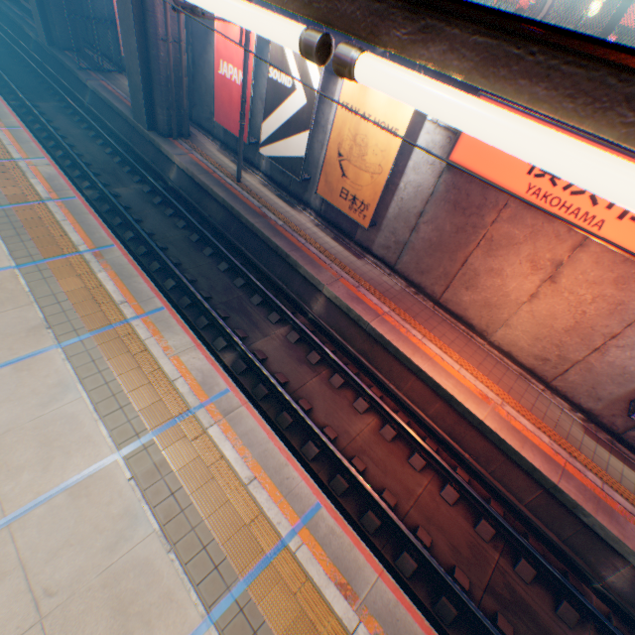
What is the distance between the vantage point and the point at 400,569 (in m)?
6.65

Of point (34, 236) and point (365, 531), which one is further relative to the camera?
point (34, 236)

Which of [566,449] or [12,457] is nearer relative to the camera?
[12,457]

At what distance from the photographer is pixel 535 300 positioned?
29.0 feet

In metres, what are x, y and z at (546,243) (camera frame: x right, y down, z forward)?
(5.88, -1.90, 8.16)

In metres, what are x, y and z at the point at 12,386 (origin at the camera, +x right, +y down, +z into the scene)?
(-5.90, 1.33, 6.14)

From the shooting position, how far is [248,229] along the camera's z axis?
12617mm

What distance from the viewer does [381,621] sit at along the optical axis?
5.08 meters

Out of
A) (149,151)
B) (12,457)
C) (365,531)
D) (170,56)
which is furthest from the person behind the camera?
(149,151)

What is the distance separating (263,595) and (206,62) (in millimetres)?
19313

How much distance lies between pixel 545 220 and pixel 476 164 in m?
2.27

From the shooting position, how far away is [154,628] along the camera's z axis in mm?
4430

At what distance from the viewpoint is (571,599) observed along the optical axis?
271 inches

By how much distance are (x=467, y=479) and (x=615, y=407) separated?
4.41m

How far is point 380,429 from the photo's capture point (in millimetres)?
8805

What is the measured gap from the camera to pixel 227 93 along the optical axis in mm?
13484

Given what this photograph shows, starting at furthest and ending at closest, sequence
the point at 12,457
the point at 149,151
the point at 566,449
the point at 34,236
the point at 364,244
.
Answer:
the point at 149,151, the point at 364,244, the point at 34,236, the point at 566,449, the point at 12,457

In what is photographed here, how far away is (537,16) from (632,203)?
10.2m

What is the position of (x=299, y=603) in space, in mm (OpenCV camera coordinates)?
(-288, 4490, 4980)

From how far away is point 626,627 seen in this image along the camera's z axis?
22.7 feet

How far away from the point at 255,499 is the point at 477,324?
8.35 meters

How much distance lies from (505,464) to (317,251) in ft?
28.7

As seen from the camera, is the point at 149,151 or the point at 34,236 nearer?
the point at 34,236
